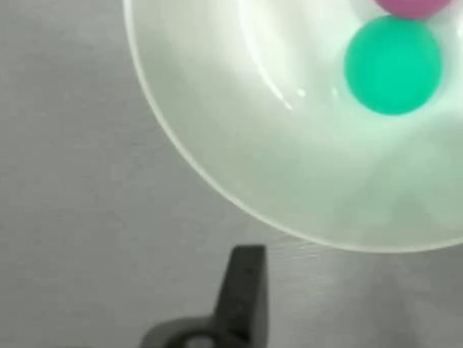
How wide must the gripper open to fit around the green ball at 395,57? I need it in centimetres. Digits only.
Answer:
3.7
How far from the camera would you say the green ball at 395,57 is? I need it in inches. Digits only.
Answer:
11.2
